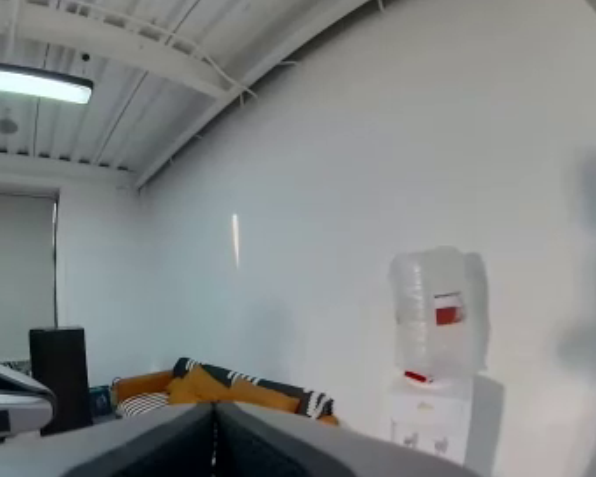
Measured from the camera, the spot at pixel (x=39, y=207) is 217 cm away.
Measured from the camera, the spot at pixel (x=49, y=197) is 230 cm away.
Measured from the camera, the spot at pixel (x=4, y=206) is 183 cm away.
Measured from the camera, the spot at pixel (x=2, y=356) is 147 cm away.
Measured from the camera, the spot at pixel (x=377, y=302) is 133 cm away.
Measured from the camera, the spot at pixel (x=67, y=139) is 205 cm away.
